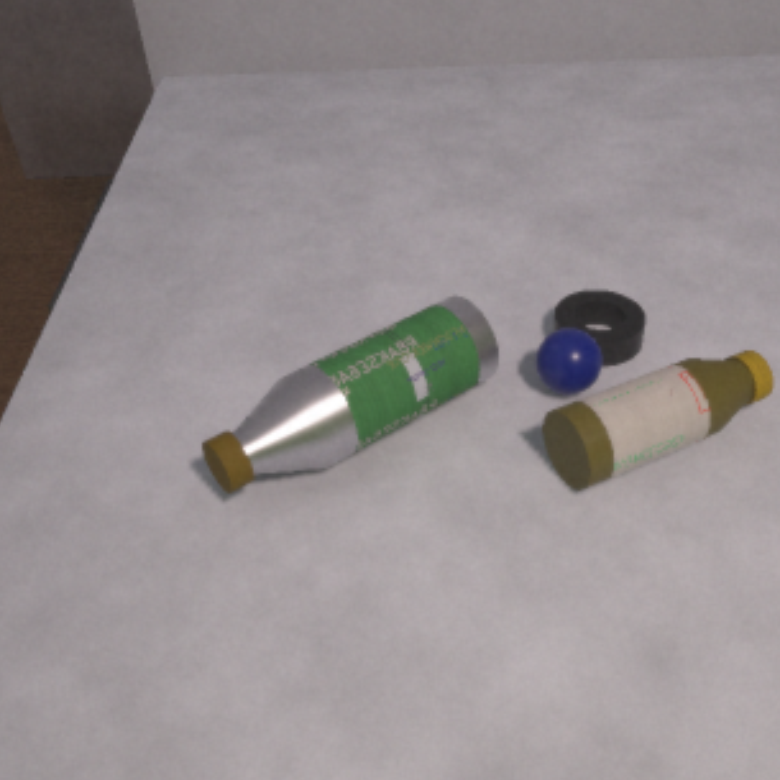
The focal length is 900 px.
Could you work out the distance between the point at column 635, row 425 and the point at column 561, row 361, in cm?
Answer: ~7 cm
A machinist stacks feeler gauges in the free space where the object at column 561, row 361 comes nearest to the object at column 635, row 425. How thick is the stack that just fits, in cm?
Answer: ~2 cm
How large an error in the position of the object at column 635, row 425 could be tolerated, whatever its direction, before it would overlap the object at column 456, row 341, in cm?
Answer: ~5 cm
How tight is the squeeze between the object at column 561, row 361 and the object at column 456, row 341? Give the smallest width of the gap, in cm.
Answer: ~2 cm
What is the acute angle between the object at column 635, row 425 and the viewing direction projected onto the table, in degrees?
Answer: ~68°
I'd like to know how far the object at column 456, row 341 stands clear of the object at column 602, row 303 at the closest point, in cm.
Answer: ~6 cm
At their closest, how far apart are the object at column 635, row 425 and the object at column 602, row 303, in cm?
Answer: ~4 cm
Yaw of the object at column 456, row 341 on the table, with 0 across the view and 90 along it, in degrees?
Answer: ~37°
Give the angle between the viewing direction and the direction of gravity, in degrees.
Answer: ~50°
